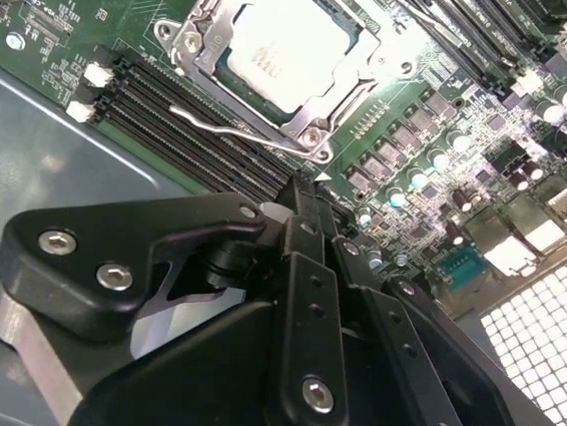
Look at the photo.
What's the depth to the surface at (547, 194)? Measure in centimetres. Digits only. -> 20
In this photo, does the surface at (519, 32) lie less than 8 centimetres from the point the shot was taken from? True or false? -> False
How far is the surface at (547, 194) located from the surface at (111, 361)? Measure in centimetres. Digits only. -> 21
